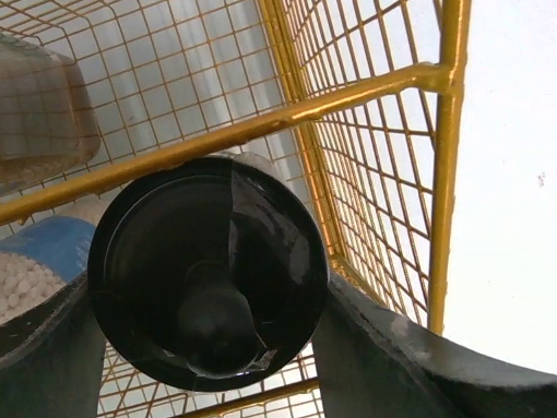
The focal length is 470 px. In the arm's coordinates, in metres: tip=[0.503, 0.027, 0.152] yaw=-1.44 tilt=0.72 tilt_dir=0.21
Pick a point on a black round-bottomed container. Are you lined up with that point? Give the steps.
Black round-bottomed container: pixel (209, 273)
Spot straight below the gripper: (209, 272)
Gap right in the image ≈ 0.002 m
Gap up in the image ≈ 0.010 m
Image right, in the arm's axes = (cos(yaw), sin(yaw)) = (cos(-1.44), sin(-1.44)) = (0.130, -0.991)
Image up, in the arm's axes = (-sin(yaw), cos(yaw)) = (0.991, 0.130)
Move = gap right · image right + gap up · image up = 0.002 · (0.130, -0.991) + 0.010 · (0.991, 0.130) = (0.010, -0.001) m
Target = tip + move = (0.503, 0.027) + (0.010, -0.001) = (0.513, 0.026) m
Distance to move = √(0.010² + (-0.001)²) = 0.010 m
Lined up (within 0.02 m)? 0.010 < 0.02, so yes
